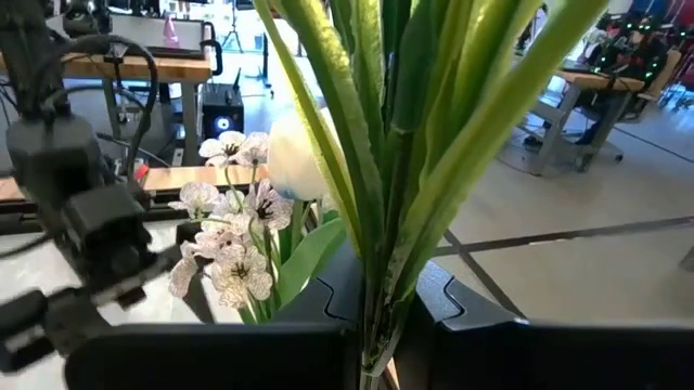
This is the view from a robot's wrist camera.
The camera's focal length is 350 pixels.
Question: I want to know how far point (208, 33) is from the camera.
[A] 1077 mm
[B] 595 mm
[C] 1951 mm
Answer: C

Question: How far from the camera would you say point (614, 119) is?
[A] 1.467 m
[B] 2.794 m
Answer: B

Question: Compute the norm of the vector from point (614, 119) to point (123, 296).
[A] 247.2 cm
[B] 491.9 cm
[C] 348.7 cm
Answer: C

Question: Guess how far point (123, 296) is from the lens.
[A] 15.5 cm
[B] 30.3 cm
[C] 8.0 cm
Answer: B

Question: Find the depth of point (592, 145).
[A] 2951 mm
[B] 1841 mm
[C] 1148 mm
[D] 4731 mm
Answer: A

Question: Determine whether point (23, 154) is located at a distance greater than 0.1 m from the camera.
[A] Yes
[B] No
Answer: A

